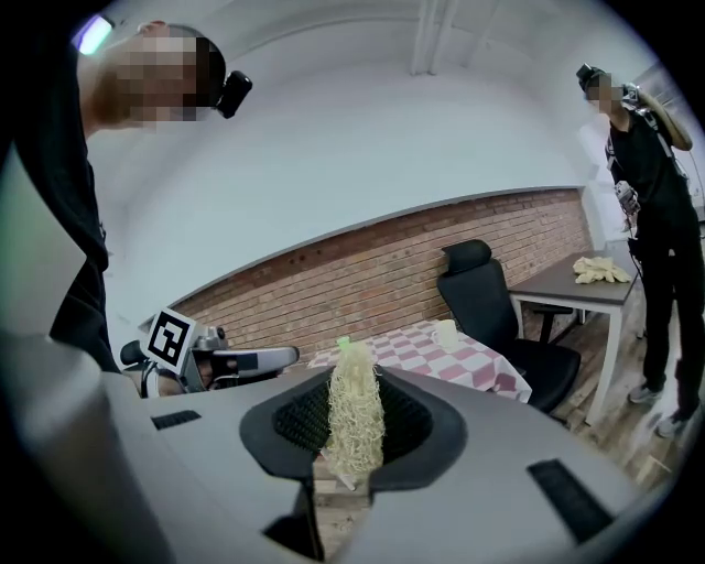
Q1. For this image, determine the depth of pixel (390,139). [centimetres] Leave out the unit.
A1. 90.2

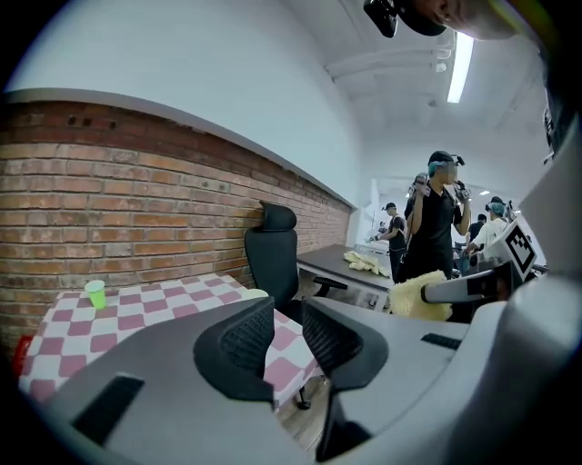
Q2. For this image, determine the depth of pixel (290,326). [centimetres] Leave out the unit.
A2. 40.0

